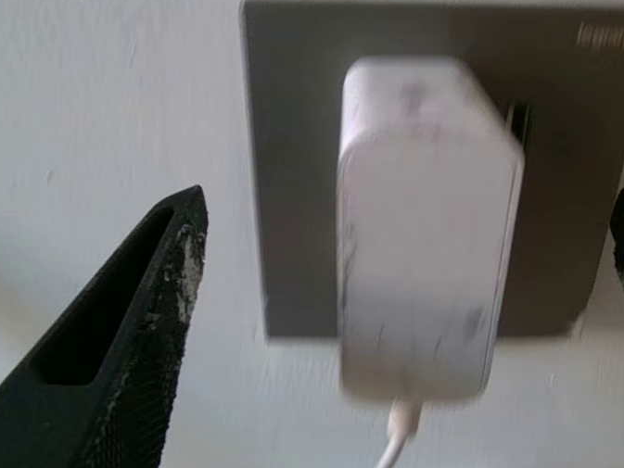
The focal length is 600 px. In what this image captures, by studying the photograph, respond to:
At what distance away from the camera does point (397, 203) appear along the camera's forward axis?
3.72 inches

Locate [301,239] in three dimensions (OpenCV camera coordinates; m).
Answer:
(-0.002, 0.001, 0.153)

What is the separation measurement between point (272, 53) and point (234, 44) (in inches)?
0.46

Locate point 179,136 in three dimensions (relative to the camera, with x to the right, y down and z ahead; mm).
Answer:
(-32, -24, 151)

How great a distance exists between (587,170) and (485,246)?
0.185 ft

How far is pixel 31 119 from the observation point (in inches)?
6.02

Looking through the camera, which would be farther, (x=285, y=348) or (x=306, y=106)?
(x=285, y=348)

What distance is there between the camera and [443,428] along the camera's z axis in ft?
0.634

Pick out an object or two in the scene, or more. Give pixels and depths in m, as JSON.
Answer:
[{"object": "adapter", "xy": [424, 234], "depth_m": 0.097}, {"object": "wall socket", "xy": [572, 170], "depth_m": 0.137}]

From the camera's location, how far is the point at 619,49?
12.3cm

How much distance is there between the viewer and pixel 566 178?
13.8cm

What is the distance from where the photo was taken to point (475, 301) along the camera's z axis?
0.335ft

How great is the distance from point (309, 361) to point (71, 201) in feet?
0.264

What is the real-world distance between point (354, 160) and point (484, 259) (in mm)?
27

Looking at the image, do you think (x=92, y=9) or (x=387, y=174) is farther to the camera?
(x=92, y=9)

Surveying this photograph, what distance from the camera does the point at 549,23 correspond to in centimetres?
12.2

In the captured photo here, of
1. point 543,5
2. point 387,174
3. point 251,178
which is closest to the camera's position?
point 387,174

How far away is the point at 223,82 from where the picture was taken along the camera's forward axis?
14.3cm
